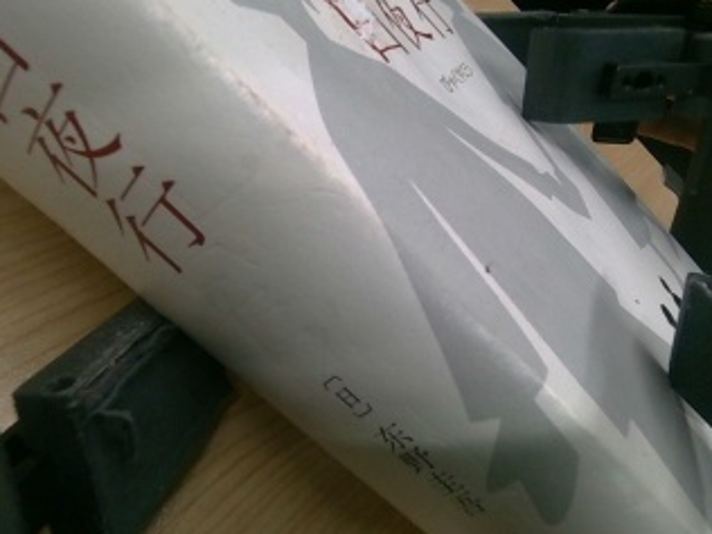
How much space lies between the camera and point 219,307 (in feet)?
0.228

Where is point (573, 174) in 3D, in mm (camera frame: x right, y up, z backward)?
(59, 25, -128)

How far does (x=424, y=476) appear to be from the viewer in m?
0.071

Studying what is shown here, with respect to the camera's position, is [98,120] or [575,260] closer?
[98,120]

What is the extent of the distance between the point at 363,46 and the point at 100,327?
0.062 m

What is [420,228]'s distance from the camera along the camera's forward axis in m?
0.066

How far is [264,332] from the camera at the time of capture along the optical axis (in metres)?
0.069

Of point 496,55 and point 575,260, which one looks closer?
point 575,260

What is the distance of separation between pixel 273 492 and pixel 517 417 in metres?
0.054

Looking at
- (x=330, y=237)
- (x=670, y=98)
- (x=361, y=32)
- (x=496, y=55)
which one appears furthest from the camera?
(x=496, y=55)

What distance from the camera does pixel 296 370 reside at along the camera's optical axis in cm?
7.0

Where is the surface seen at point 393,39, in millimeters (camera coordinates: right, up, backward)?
(7, 45, -96)

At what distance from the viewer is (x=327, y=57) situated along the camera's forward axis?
0.075 meters

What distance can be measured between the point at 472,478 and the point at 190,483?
0.048 meters

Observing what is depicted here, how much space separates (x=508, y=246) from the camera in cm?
7.9

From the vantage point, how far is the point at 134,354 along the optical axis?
2.67 inches

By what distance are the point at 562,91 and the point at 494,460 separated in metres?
0.089

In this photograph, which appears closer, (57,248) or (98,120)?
(98,120)

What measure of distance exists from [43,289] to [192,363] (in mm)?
39

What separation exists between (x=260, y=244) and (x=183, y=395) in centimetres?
2.9

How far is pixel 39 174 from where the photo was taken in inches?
2.73

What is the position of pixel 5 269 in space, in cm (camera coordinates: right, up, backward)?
(-6.4, 0.0, -9.4)

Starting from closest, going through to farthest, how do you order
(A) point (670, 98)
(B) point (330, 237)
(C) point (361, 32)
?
1. (B) point (330, 237)
2. (C) point (361, 32)
3. (A) point (670, 98)
